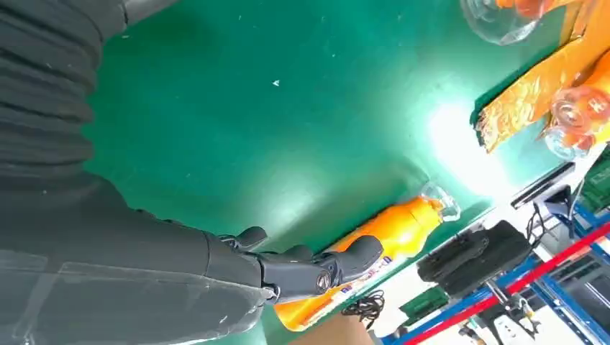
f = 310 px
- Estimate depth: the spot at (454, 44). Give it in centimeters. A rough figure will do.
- Approximately 26 cm.
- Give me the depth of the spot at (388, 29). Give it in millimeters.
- Around 224 mm.
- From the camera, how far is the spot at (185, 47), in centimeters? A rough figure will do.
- 17 cm, roughly.
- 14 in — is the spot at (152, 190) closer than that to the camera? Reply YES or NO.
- YES
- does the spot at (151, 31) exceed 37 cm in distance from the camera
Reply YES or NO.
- NO
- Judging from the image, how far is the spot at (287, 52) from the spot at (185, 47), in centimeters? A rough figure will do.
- Somewhere around 6 cm.
